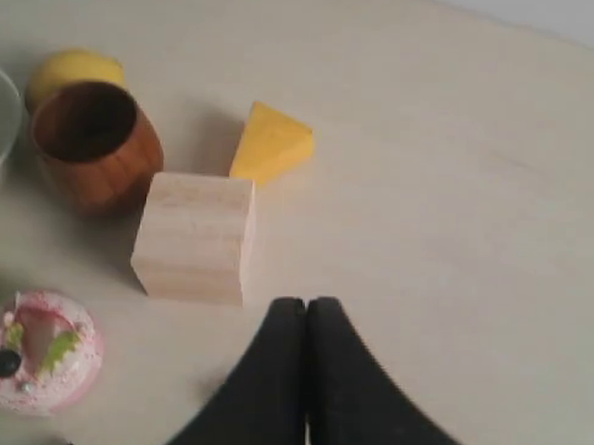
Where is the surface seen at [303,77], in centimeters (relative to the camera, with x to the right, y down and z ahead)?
(0.5, -11.7, 47.6)

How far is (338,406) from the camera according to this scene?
8.1cm

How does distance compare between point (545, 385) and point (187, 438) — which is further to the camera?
point (545, 385)

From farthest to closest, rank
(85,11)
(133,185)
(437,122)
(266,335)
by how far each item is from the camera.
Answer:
(85,11), (437,122), (133,185), (266,335)

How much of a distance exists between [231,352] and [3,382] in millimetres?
123

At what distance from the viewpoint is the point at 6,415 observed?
355 millimetres

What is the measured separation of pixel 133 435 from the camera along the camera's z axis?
35.2cm

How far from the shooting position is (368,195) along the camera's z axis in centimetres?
42.7

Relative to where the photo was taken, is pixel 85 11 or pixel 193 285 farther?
pixel 85 11

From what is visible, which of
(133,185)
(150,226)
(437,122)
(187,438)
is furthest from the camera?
(437,122)

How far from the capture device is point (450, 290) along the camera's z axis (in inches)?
15.54

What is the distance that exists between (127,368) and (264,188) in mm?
147

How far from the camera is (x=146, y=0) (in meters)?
0.512

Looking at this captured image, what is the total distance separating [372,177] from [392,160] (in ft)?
0.070

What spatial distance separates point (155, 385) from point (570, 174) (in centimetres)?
31.9

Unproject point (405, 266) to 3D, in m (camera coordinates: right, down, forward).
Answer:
(0.072, 0.029, 0.402)

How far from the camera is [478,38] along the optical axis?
49.8 centimetres

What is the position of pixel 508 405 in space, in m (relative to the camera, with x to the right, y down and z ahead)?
(0.123, 0.106, 0.363)

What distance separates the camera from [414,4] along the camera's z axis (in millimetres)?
514

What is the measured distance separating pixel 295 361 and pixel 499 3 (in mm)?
477

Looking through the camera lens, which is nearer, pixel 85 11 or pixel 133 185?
pixel 133 185

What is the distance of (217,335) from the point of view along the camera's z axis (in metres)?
0.377

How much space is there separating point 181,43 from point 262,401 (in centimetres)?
45.4
